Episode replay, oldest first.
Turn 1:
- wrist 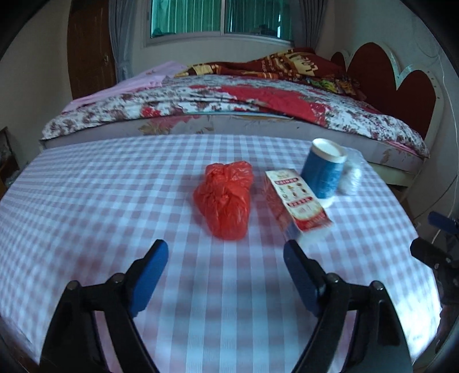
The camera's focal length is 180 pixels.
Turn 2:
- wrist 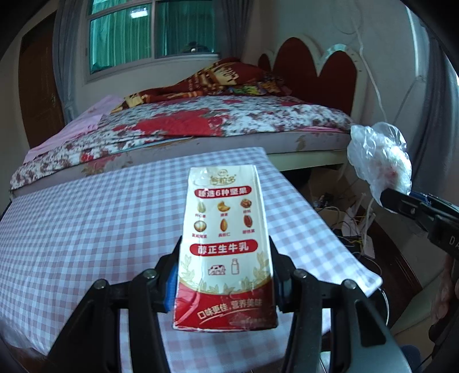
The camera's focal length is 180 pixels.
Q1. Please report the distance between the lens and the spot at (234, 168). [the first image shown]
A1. I'd estimate 0.217 metres.

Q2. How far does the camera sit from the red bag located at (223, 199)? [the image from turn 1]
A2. Roughly 0.189 metres from the viewpoint.

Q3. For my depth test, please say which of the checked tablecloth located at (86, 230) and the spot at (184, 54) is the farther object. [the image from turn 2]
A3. The more distant is the spot at (184, 54).

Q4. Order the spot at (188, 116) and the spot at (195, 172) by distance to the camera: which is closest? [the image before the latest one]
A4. It's the spot at (195, 172).

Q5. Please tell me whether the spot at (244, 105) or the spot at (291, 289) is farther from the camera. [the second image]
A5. The spot at (244, 105) is further away.

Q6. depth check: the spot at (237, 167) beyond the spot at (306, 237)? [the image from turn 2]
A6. No.

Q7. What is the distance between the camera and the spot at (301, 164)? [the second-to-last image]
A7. I'd estimate 0.318 metres.

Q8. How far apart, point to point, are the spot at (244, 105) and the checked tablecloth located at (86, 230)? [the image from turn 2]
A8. Somewhere around 0.866 metres.

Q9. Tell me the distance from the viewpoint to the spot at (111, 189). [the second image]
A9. Maybe 0.406 metres.

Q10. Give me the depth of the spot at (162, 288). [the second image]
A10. Approximately 0.069 metres.

